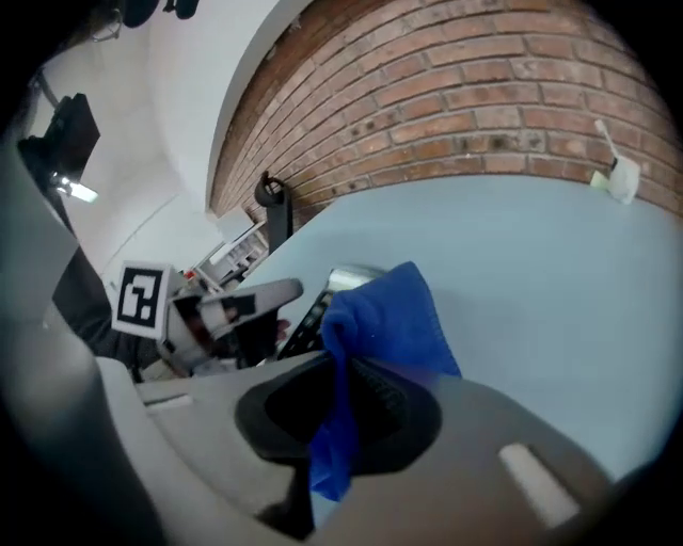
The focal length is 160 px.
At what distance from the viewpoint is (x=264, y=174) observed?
2.115 ft

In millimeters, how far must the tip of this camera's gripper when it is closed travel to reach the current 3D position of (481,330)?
133

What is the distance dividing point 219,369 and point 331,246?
0.981 ft

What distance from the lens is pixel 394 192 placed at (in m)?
0.444

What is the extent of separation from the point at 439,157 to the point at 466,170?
0.084 meters

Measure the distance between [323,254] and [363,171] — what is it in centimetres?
38.9

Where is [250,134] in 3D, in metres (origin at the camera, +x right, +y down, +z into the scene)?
(-0.530, -0.777, 0.659)

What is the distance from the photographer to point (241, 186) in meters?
1.143

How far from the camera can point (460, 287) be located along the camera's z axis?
0.520 feet

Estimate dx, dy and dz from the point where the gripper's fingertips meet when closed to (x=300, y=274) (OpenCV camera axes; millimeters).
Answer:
(-86, -51, 224)

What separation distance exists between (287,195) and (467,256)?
672 mm

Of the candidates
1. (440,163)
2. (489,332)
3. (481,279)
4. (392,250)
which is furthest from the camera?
(440,163)

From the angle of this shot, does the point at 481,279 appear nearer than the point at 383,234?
Yes

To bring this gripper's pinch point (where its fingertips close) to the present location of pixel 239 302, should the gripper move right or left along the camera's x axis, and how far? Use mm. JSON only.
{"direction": "left", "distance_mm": 87}

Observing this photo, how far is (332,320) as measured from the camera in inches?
4.09

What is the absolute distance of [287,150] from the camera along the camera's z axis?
0.630 meters

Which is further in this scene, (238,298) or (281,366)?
(238,298)

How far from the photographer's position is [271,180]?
72.6cm

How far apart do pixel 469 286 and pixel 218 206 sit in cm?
305.3

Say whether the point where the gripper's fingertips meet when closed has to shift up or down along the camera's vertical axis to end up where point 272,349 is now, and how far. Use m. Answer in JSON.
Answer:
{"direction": "down", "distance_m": 0.039}

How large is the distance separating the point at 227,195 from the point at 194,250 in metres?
1.996

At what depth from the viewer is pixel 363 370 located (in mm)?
84

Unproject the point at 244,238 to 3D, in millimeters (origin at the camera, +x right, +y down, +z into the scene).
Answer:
(-905, -320, 1308)

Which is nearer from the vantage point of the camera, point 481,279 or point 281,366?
point 281,366

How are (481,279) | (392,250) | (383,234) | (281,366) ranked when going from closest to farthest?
(281,366) → (481,279) → (392,250) → (383,234)

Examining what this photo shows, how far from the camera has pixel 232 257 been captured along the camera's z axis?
1.288 m

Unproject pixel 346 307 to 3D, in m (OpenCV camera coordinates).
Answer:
(0.001, 0.024, 0.111)
